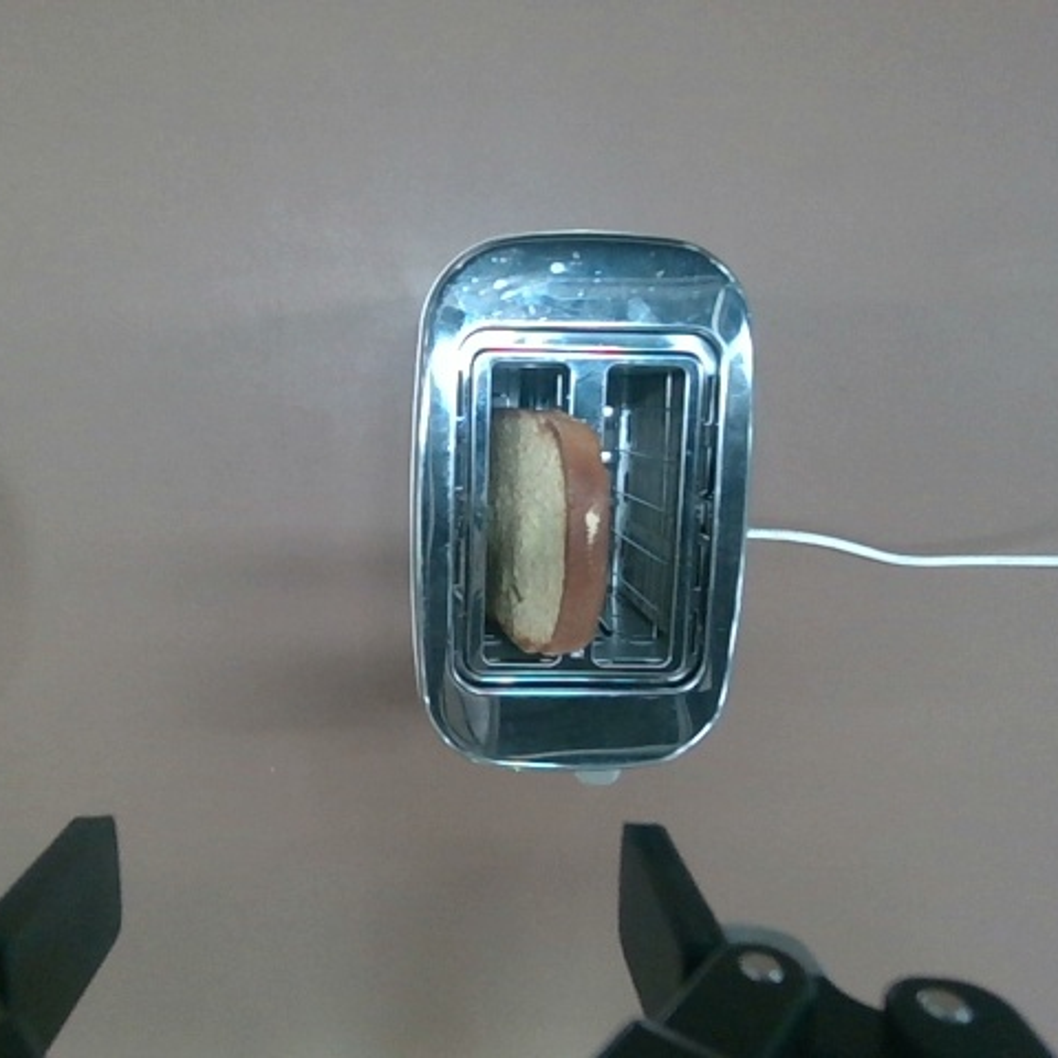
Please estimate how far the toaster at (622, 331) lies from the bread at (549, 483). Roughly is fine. about 79 millimetres
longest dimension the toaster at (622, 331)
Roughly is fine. about 245 millimetres
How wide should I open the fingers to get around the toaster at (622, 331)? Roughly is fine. about 152 millimetres
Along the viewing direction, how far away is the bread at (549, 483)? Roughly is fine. about 354 millimetres
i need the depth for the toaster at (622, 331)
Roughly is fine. about 375 millimetres
